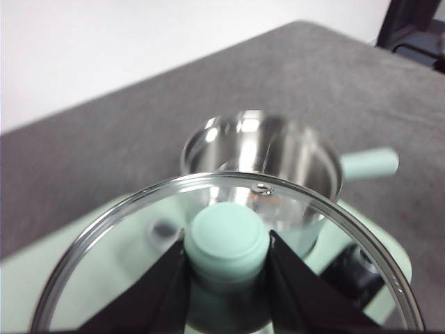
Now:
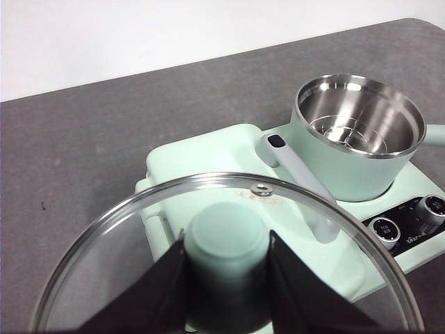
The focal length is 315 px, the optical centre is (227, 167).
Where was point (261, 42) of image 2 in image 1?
[145, 71]
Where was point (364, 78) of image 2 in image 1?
[261, 112]
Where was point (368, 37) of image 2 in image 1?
[261, 48]
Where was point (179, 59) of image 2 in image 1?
[41, 110]
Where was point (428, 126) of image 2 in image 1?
[343, 157]
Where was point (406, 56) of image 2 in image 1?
[302, 63]
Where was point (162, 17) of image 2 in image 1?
[0, 65]
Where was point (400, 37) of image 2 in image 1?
[292, 43]
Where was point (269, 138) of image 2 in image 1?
[153, 227]
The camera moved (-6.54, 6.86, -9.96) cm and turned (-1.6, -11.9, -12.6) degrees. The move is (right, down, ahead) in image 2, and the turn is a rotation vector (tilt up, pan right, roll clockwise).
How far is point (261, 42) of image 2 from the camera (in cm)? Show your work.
In image 1: (145, 71)
Lens distortion: small
With the camera's turn undone = (145, 71) rotated by (1.6, 11.9, 12.6) degrees = (235, 56)
Disparity in x = 235 − 261 = -26 px
Pixels from centre = 235 − 227 = 8 px
Depth = (focal length × move right − pixels from centre × move ahead) / disparity = (315 × (-6.54) − 8 × (-9.96)) / (-26) = (-2060.1 − (-79.68)) / (-26) = -1980.42 / (-26) = 76.2 cm
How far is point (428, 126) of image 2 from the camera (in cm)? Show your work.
In image 1: (343, 157)
Lens distortion: small
With the camera's turn undone = (343, 157) rotated by (1.6, 11.9, 12.6) degrees = (425, 183)
Disparity in y = 183 − 126 = 57 px
Pixels from centre = 183 − 167 = 16 px
Depth = (focal length × move down − pixels from centre × move ahead) / disparity = (315 × 6.86 − 16 × (-9.96)) / 57 = (2160.9 − (-159.36)) / 57 = 2320.26 / 57 = 40.7 cm
